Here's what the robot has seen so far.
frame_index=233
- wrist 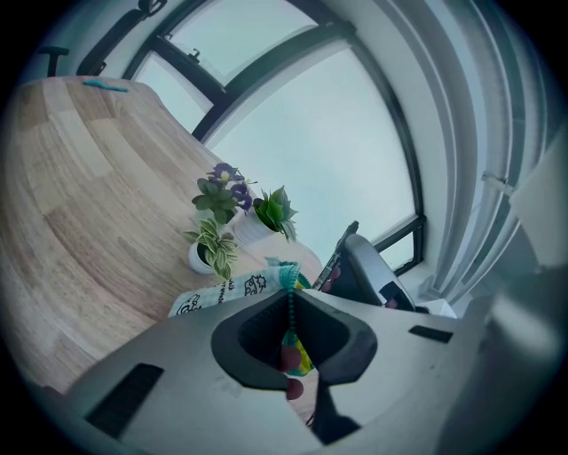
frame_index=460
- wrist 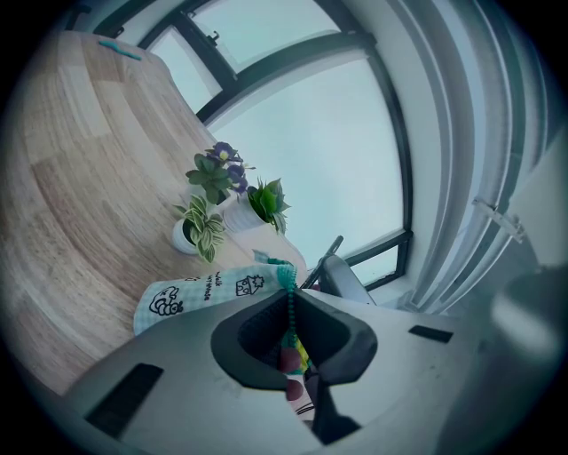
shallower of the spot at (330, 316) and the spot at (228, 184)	The spot at (330, 316)
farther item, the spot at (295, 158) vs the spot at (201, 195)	The spot at (295, 158)
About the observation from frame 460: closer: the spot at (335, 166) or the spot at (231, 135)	The spot at (231, 135)
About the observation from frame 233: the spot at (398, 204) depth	1016 millimetres
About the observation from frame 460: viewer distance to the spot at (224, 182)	200 millimetres
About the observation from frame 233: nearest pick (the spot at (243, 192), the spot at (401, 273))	The spot at (243, 192)
